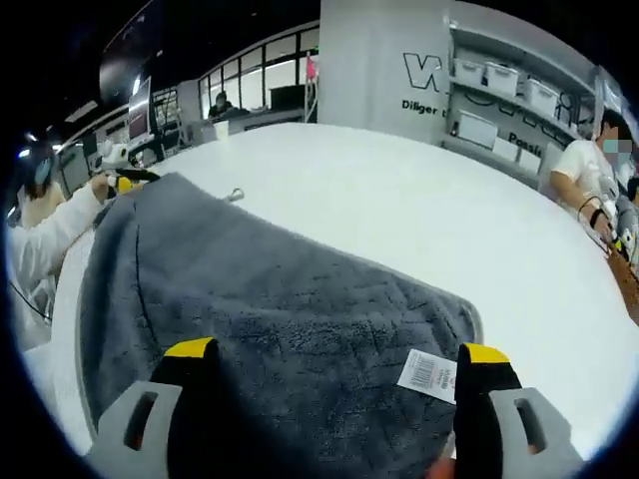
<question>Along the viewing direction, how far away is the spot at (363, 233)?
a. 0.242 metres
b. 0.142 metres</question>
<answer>a</answer>
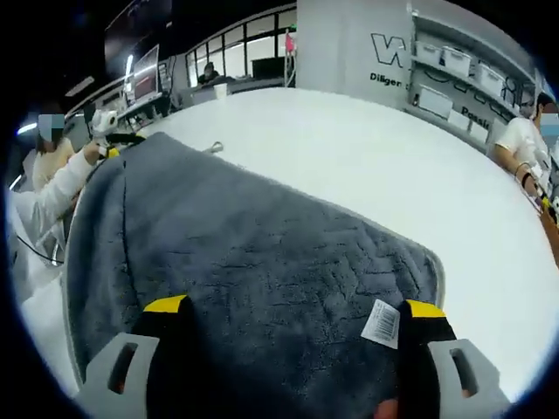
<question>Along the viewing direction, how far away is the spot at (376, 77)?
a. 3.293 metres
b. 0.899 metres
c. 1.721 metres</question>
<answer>c</answer>
